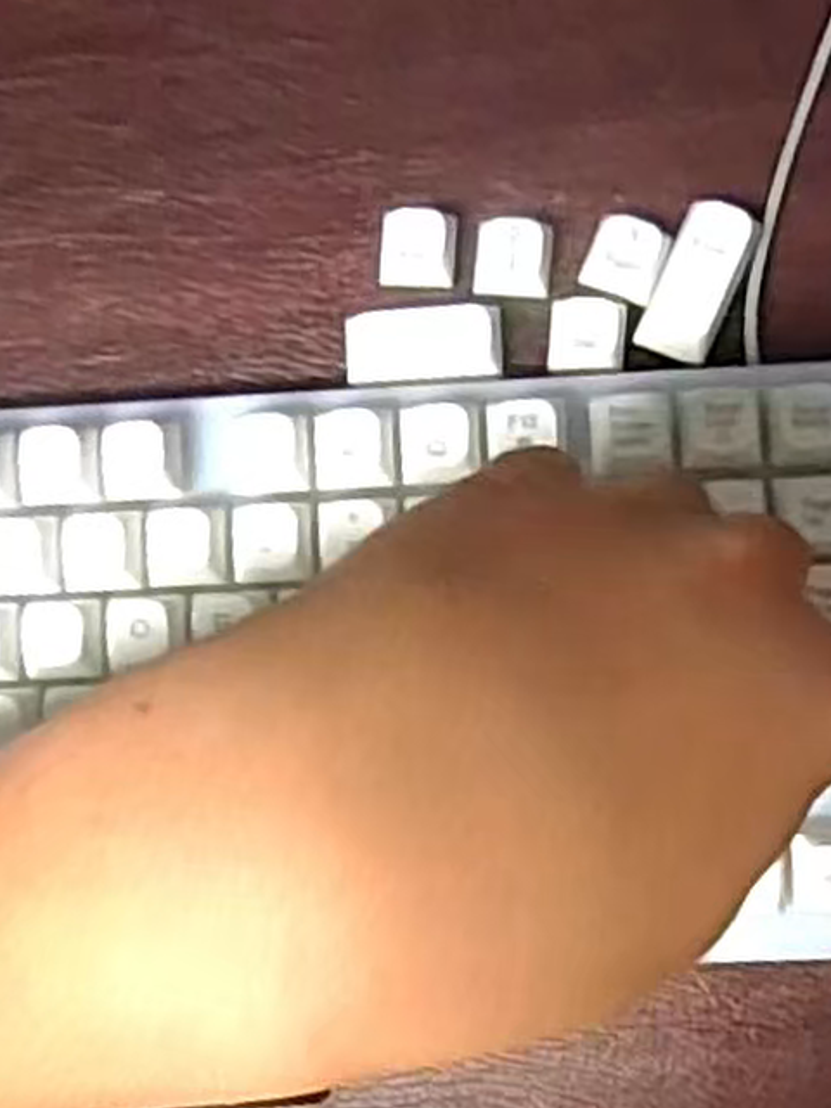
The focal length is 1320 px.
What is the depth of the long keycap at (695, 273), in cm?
30.3
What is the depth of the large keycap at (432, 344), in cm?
30.7
